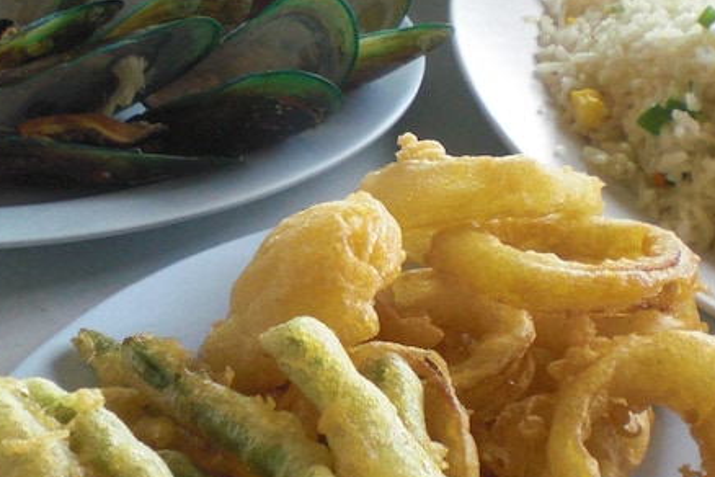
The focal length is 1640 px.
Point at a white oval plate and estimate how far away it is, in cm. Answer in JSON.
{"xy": [13, 206], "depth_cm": 47.2}
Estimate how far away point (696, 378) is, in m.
0.377
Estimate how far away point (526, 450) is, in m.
0.382
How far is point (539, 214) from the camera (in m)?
0.406
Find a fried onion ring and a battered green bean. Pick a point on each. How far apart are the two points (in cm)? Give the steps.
Fried onion ring: at (568, 263), depth ~ 39.3 cm
Battered green bean: at (247, 438), depth ~ 35.1 cm
Offset across the image ~ 8.6 cm
Depth offset = 39.3 - 35.1 = 4.2 cm
Total distance = sqrt(offset across the image**2 + depth offset**2) = sqrt(8.6**2 + 4.2**2) = 9.6 cm
